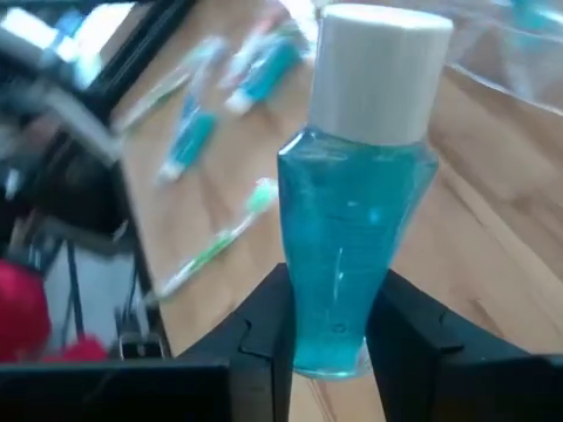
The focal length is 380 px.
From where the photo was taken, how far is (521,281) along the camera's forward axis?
0.222m

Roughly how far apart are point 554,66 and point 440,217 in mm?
124

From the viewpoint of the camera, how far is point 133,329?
38.5 centimetres

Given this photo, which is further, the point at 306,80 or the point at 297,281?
the point at 306,80

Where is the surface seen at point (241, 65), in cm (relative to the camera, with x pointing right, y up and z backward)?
(-4.6, 16.9, -44.1)

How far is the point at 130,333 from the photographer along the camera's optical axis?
0.378 meters

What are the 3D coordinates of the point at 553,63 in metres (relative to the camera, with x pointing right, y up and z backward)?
(0.181, 0.098, -0.243)

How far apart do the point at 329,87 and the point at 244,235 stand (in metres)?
0.312

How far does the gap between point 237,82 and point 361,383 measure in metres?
0.340

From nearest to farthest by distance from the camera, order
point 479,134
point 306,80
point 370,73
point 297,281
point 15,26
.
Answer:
point 370,73 → point 297,281 → point 479,134 → point 306,80 → point 15,26

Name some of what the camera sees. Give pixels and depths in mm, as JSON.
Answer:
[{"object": "white cap", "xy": [379, 80], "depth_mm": 60}]

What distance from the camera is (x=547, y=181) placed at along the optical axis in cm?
22.7

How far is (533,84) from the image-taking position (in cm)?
24.7

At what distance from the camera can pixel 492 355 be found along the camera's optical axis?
5.6 cm

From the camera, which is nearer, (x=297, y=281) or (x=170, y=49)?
(x=297, y=281)

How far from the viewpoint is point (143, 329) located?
395 mm

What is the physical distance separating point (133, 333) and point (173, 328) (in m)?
0.039

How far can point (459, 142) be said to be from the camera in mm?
268
